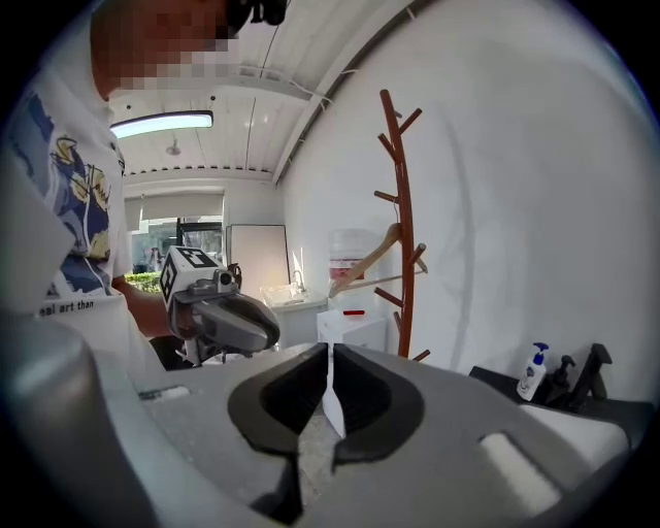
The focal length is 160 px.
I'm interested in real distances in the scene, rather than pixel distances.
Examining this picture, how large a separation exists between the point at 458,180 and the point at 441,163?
0.106 meters

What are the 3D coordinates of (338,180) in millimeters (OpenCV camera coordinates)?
(68, -644, 1149)

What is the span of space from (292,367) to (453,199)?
686 millimetres

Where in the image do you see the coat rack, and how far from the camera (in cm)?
(404, 220), 37.6 cm

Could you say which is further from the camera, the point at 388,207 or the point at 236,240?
the point at 236,240

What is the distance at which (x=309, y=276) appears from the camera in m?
1.786

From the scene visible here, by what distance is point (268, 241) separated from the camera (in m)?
2.573

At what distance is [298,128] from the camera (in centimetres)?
155.5

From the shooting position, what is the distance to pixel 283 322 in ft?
4.074

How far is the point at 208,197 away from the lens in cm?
267.0

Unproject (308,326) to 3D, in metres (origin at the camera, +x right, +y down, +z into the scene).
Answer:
(-0.194, 0.584, 1.344)

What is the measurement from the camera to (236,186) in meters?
2.736

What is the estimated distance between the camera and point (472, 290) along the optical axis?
42.8 cm

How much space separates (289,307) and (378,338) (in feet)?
2.539

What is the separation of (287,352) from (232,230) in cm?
280.6

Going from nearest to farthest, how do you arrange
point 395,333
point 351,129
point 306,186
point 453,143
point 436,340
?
point 453,143
point 436,340
point 395,333
point 351,129
point 306,186

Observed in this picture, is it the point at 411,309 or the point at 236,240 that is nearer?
the point at 411,309

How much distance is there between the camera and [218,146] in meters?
1.818
